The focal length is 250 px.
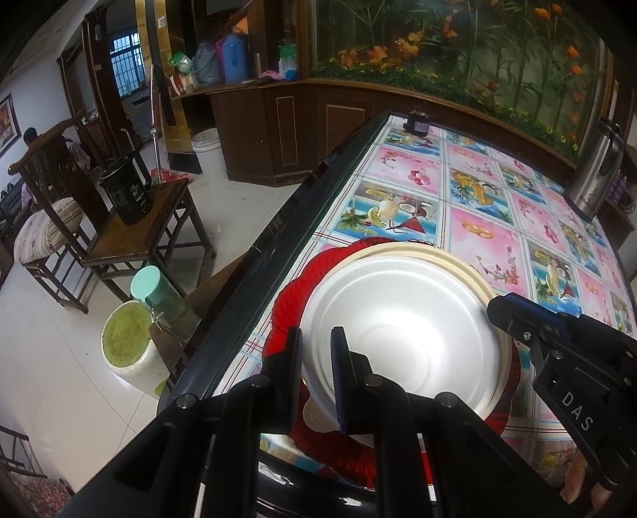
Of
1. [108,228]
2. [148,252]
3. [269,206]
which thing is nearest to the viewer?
[148,252]

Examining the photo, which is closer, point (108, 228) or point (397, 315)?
point (397, 315)

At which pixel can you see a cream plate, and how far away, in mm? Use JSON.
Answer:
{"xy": [475, 279], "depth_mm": 146}

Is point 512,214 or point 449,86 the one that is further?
point 449,86

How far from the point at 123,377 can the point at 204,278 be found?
66.5cm

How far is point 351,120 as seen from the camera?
1.189 meters

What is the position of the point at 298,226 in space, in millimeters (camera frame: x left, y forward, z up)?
(20, 290, 51)

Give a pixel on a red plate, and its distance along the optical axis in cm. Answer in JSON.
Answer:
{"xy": [288, 307], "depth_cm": 17.2}

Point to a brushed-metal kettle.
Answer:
[597,171]

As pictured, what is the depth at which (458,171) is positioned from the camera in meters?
0.388

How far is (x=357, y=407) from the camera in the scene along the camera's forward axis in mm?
69

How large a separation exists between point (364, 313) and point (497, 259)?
0.233m

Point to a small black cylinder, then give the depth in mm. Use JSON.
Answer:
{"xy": [416, 121], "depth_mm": 463}

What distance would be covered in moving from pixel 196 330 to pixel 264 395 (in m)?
0.183

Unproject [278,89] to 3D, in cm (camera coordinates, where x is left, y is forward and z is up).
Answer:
(20.7, 108.5, 100.1)

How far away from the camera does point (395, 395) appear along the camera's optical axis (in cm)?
6.9

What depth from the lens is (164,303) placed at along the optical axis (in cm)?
33.4

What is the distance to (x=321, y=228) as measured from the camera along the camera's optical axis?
28.7 centimetres

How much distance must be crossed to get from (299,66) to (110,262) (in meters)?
1.312

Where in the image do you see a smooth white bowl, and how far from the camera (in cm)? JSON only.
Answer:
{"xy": [402, 330], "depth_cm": 15.6}

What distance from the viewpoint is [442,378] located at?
136 millimetres

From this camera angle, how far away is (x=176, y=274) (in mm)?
1124
